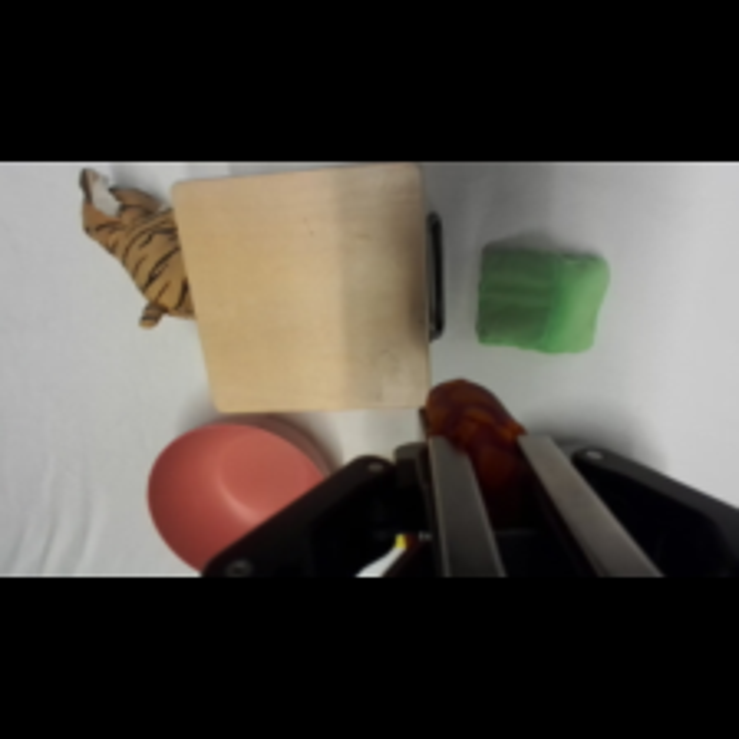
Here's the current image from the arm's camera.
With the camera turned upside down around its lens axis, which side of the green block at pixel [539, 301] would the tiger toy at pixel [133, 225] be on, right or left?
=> Right
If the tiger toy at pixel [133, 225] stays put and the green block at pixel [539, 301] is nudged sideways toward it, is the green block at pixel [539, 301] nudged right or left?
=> Left
